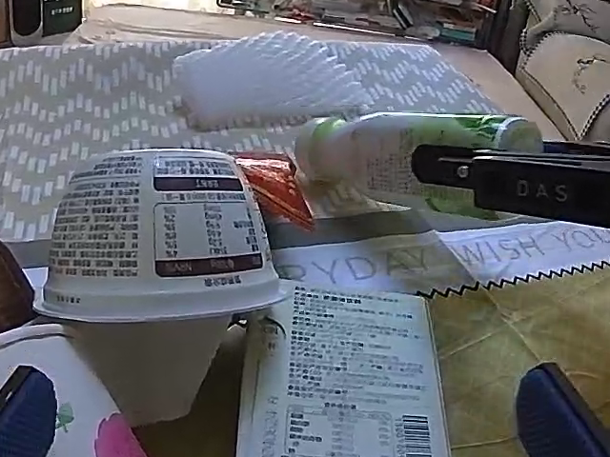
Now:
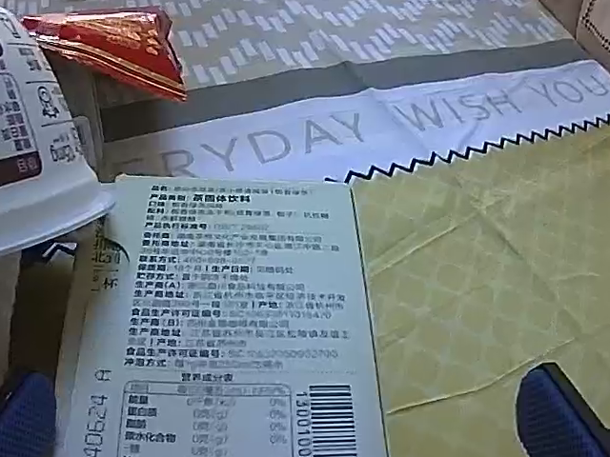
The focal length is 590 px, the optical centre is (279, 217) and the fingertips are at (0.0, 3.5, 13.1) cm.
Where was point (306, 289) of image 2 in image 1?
[399, 360]
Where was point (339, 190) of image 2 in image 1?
[419, 301]
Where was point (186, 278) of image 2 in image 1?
[323, 347]
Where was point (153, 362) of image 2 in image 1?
[305, 394]
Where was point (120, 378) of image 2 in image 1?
[284, 402]
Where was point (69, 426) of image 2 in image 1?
[253, 428]
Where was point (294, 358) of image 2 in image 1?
[393, 399]
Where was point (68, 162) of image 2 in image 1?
[272, 263]
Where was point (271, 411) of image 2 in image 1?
[379, 428]
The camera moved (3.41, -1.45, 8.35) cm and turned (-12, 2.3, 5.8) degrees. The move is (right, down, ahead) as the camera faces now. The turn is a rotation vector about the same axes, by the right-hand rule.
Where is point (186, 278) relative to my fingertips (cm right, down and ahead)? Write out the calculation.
In image 1: (323, 347)
Lens distortion: small
With the camera's turn undone = (323, 347) rotated by (12, -2.3, -5.8) degrees = (305, 218)
Disparity in x = 305 - 186 = 119 px
Pixels from centre = 305 - 279 = 26 px
Depth = (focal length · move right - pixels from centre · move ahead) / disparity = (590 · 3.41 - 26 · 8.35) / 119 = (2011.9 - 217.1) / 119 = 1794.8 / 119 = 15.1 cm
Right of the camera = (x - centre x) · depth / focal length = (186 - 279) · 15.1 / 590 = -2.4 cm
Down from the camera = (y - centre y) · depth / focal length = (278 - 217) · 15.1 / 590 = 1.6 cm
Offset = (right, down, depth) - fingertips = (-2.4, 1.6, 15.1) - (0.0, 3.5, 13.1) = (-2.4, -1.9, 2.0) cm
Between the fingers? no
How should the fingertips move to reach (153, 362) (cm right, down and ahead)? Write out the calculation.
In image 1: (305, 394)
Lens distortion: small
With the camera's turn undone = (305, 394) rotated by (12, -2.3, -5.8) degrees = (292, 263)
Disparity in x = 292 - 153 = 139 px
Pixels from centre = 292 - 279 = 13 px
Depth = (focal length · move right - pixels from centre · move ahead) / disparity = (590 · 3.41 - 13 · 8.35) / 139 = (2011.9 - 108.55) / 139 = 1903.35 / 139 = 13.7 cm
Right of the camera ≈ -3.0 cm
Down from the camera ≈ 3.5 cm
Offset = (right, down, depth) - fingertips = (-3.0, 3.5, 13.7) - (0.0, 3.5, 13.1) = (-3.0, 0.0, 0.6) cm
Between the fingers? maybe
